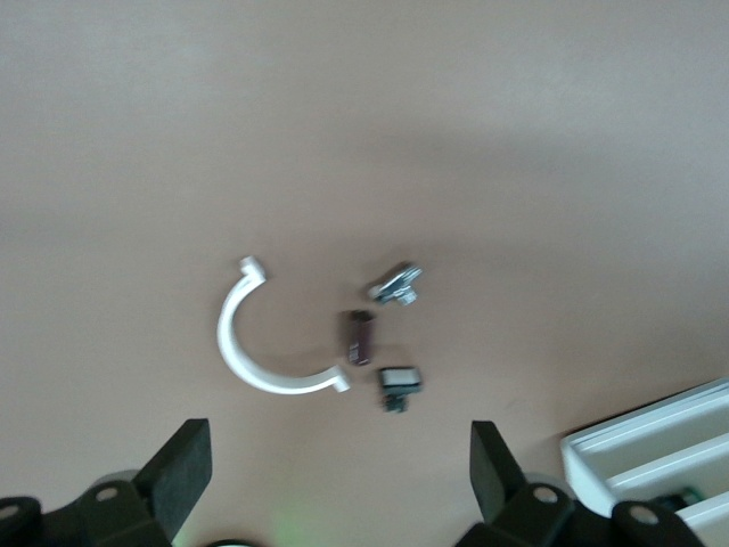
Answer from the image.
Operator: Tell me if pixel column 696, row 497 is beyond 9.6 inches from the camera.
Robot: Yep.
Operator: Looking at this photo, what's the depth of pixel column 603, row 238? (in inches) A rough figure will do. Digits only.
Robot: 21
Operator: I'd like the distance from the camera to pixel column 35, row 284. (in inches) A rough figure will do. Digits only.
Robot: 18
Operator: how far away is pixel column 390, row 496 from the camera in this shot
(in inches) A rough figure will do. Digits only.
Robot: 26
